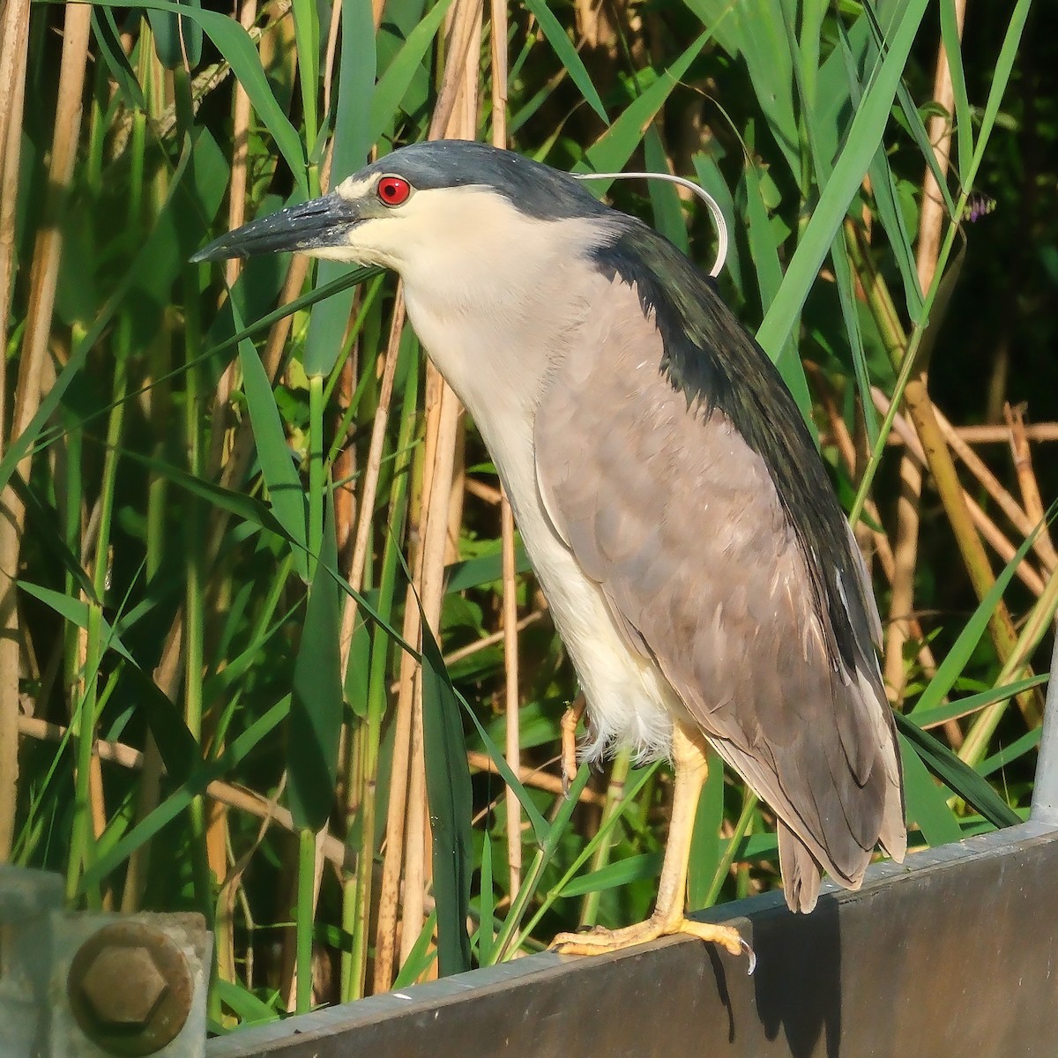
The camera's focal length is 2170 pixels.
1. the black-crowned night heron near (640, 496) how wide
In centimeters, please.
About 14.0 centimeters.
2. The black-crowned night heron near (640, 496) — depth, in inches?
Depth: 39.2 inches.
